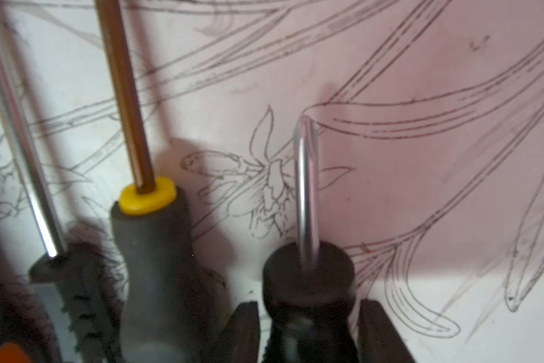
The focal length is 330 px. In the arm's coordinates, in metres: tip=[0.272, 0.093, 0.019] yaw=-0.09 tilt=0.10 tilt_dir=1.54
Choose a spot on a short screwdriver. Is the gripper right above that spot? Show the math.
Short screwdriver: pixel (307, 273)
Where the gripper would land: (310, 322)
Error right in the picture ~ -0.001 m
Error up in the picture ~ 0.017 m
Picture right, in the arm's axes = (cos(yaw), sin(yaw)) = (cos(-0.09), sin(-0.09)) = (0.996, -0.090)
Picture up, in the arm's axes = (-sin(yaw), cos(yaw)) = (0.090, 0.996)
Move = error right * picture right + error up * picture up = -0.001 * (0.996, -0.090) + 0.017 * (0.090, 0.996) = (0.001, 0.017) m
Goal = tip + move = (0.272, 0.093) + (0.001, 0.017) = (0.273, 0.110) m
Length of the move = sqrt(0.001**2 + 0.017**2) = 0.017 m
Lined up (within 0.02 m)? 0.017 < 0.02, so yes
